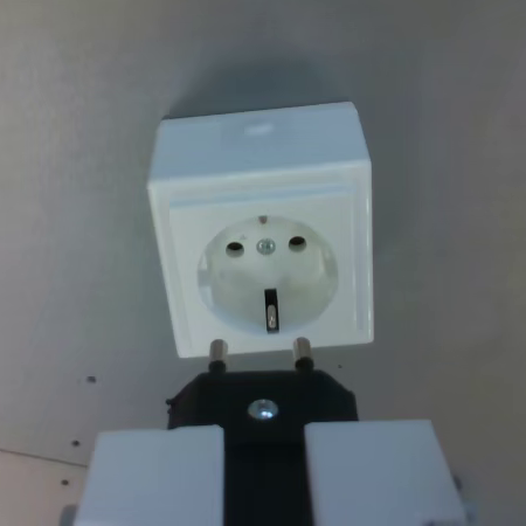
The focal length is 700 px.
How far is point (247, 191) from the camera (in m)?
0.188
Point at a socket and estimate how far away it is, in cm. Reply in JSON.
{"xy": [261, 193], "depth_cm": 18.8}
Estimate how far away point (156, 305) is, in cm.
26.5
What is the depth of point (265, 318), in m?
0.215
